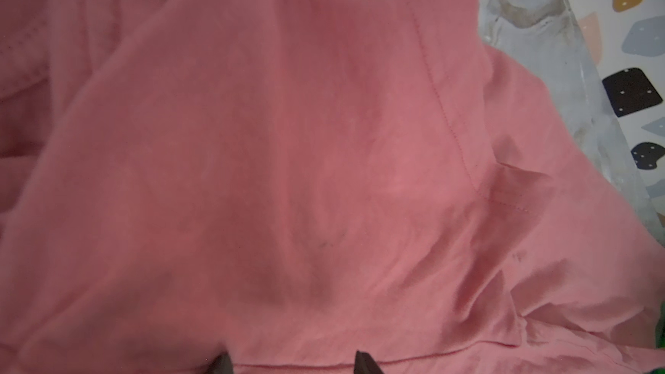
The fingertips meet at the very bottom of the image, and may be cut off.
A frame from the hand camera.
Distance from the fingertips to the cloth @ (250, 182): 6.6cm.
